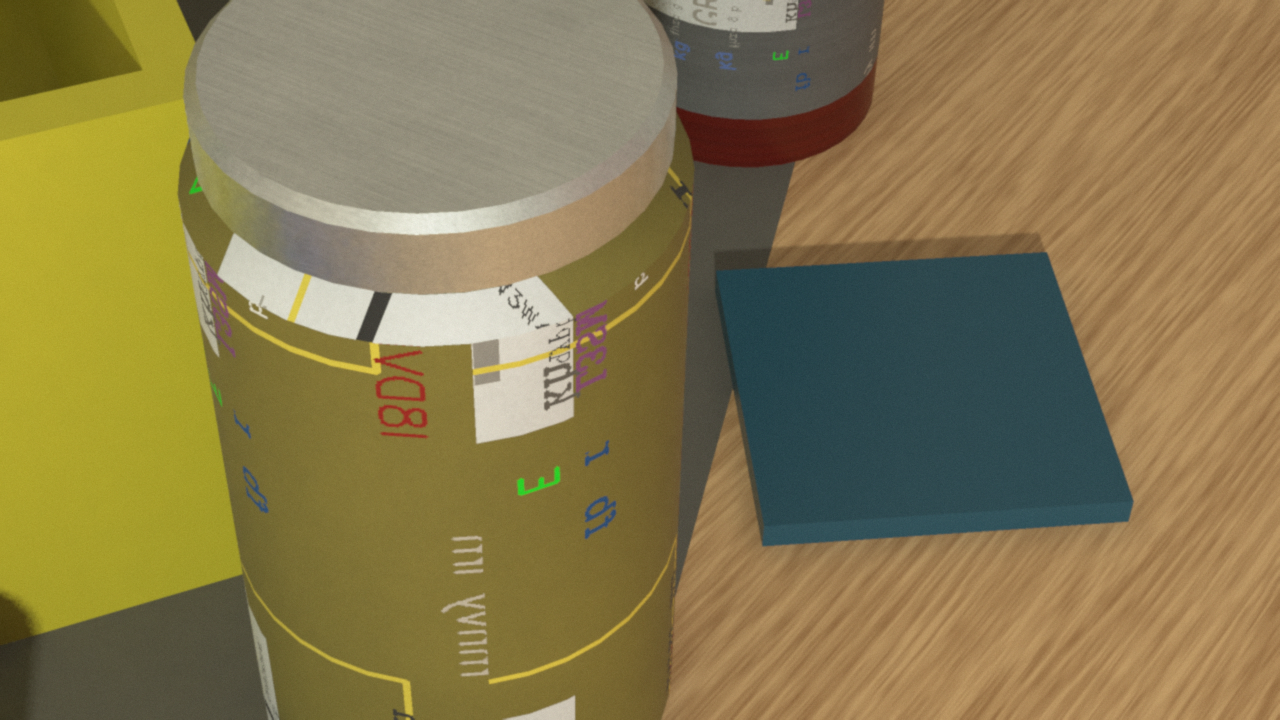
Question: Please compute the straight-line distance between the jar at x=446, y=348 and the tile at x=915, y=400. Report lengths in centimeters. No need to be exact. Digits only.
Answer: 19

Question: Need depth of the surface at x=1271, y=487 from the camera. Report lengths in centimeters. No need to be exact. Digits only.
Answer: 47

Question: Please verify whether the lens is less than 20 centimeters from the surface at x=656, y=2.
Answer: no

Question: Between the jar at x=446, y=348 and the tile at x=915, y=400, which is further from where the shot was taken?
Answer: tile

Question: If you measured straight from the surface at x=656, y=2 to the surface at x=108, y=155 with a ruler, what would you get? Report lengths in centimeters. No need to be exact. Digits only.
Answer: 18

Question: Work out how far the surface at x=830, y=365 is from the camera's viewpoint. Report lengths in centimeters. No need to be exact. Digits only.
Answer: 48

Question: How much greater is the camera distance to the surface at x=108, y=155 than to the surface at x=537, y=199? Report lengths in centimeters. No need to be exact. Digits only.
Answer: 6

